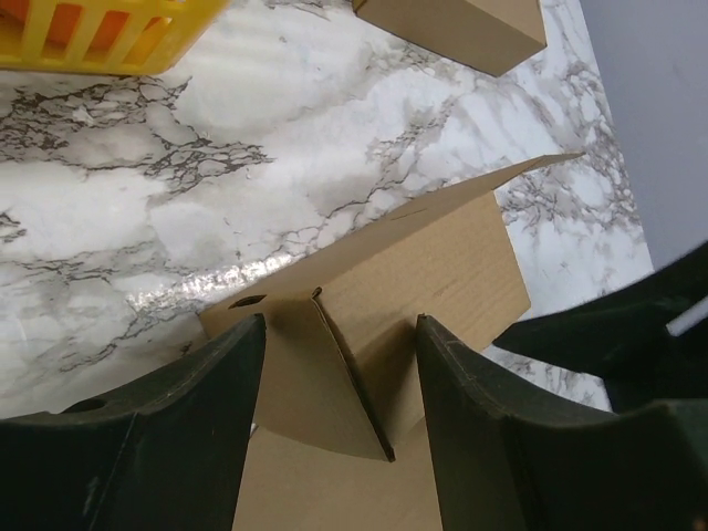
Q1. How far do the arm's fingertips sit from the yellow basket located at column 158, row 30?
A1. About 0.133 m

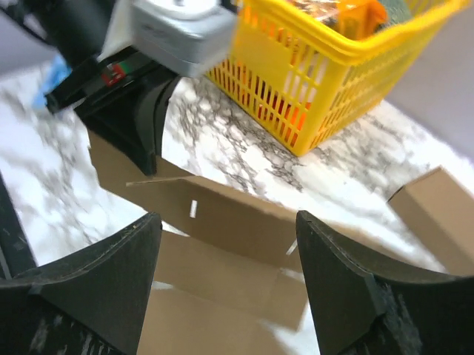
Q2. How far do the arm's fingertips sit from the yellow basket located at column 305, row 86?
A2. About 0.305 m

